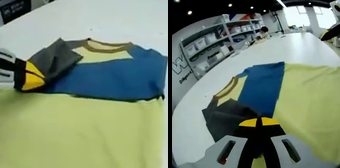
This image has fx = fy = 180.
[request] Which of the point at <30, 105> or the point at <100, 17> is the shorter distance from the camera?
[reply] point at <30, 105>
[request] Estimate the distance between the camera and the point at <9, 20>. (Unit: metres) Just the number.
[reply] 2.097
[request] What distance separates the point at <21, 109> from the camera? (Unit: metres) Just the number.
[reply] 0.303
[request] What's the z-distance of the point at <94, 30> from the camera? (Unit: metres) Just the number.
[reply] 0.565
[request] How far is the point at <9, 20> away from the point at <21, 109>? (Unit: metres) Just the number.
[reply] 2.173
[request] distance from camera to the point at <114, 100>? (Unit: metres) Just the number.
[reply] 0.299
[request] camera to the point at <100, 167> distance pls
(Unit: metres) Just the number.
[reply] 0.205
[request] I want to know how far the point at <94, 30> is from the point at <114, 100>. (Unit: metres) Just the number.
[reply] 0.334
